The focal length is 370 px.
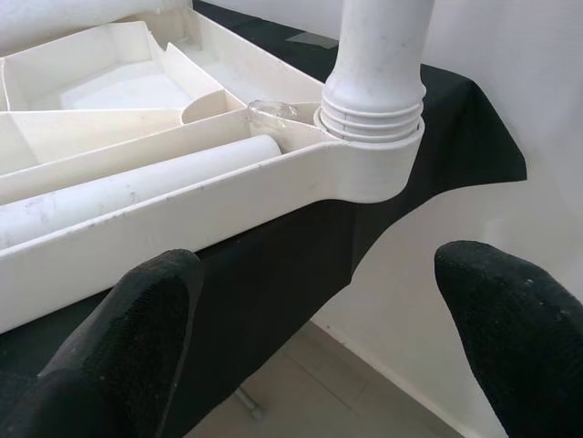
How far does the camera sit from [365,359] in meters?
0.881

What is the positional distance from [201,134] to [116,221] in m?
0.089

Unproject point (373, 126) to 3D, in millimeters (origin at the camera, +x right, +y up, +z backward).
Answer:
(42, 51, -204)

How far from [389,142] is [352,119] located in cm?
2.8

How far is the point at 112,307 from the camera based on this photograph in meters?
0.068

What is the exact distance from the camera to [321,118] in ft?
0.710

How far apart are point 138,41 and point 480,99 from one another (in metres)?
0.352

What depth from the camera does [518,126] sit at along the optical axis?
39.3 centimetres

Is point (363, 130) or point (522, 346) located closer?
point (522, 346)

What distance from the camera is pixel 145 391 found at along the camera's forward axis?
6.7 centimetres

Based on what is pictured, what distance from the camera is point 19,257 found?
0.145 meters

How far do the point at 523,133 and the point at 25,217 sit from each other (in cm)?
43.7

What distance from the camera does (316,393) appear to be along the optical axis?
33.24 inches

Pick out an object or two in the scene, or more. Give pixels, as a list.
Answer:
- corner socket (369,159)

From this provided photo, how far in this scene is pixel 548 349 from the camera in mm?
63

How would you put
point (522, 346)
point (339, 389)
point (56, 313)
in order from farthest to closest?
point (339, 389), point (56, 313), point (522, 346)

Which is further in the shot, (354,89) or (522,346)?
(354,89)

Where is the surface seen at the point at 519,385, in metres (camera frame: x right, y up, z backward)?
(0.042, -0.031, -0.070)
